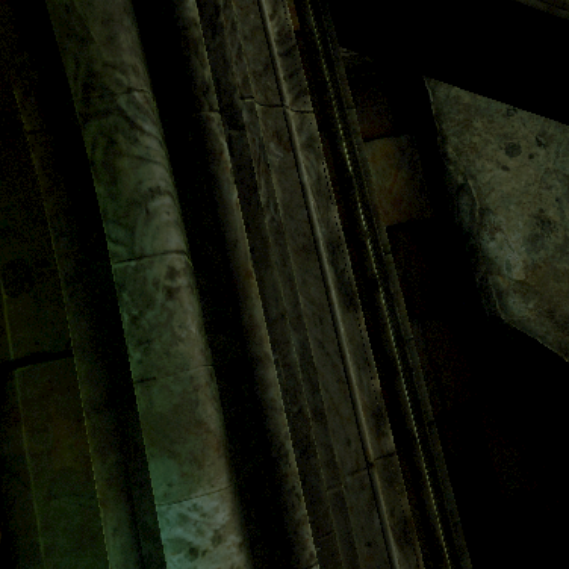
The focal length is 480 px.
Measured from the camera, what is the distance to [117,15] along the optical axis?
1045 millimetres

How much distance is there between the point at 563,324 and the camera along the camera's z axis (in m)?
4.97

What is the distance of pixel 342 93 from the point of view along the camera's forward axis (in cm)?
331

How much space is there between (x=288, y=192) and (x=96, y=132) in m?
0.80

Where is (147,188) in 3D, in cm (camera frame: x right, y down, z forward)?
(-28, -20, 107)

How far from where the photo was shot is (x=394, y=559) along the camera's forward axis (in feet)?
4.97

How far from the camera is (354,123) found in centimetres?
331

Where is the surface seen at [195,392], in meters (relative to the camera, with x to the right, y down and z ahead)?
(-0.17, 0.22, 1.00)

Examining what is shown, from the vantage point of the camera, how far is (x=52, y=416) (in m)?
2.51

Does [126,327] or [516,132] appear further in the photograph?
[516,132]

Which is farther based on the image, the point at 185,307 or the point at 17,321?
the point at 17,321

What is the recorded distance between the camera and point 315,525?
47.0 inches

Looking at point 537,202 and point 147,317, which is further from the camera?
point 537,202

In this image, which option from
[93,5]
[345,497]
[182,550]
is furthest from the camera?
[345,497]

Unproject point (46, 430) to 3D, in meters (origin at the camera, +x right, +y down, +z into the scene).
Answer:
(-1.14, 0.71, 2.50)

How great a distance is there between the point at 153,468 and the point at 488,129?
220 inches

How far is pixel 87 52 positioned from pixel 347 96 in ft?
8.44

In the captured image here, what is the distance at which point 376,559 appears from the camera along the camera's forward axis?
152 centimetres

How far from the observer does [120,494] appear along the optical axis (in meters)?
1.06

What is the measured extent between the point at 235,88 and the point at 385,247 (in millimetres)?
1974

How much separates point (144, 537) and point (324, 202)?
1.21 metres

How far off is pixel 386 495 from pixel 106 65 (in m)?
1.46

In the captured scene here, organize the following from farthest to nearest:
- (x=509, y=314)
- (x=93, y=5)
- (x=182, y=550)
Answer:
(x=509, y=314), (x=93, y=5), (x=182, y=550)
